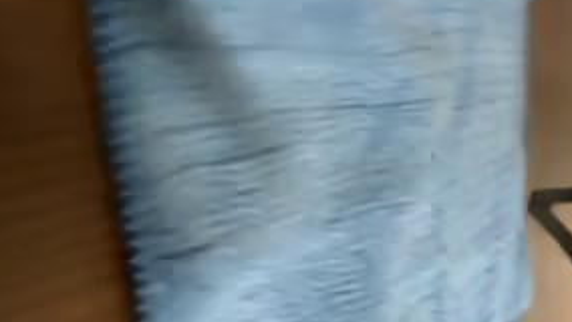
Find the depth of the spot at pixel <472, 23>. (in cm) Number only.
28.0

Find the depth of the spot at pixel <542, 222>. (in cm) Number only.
39.0

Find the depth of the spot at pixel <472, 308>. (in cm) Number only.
28.7

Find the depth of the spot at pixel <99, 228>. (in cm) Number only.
11.2

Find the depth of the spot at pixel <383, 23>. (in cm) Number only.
20.2

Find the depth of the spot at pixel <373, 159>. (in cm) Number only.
19.4

